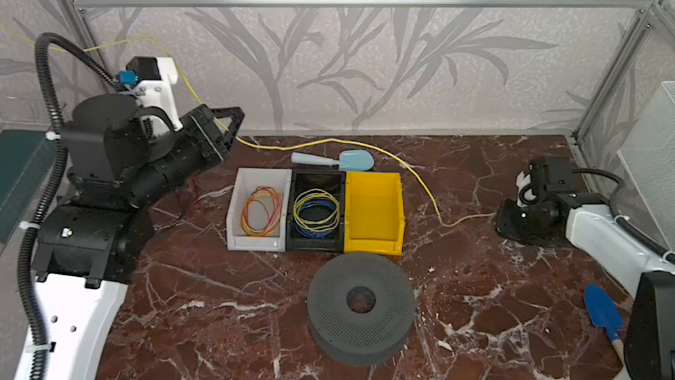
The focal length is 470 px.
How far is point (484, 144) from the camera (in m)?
1.22
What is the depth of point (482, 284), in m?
0.97
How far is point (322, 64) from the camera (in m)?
1.12
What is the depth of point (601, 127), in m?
1.21
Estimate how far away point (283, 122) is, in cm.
125.3
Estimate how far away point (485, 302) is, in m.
0.94
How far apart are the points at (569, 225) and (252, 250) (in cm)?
62.6
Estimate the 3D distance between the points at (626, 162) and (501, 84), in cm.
36.6
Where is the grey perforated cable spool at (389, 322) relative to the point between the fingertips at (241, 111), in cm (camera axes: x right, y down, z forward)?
22.1, 34.7, 22.6
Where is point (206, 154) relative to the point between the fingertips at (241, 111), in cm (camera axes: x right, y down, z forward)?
-2.3, 6.0, -8.1
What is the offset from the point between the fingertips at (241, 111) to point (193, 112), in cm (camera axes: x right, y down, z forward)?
-3.2, 1.4, -10.2
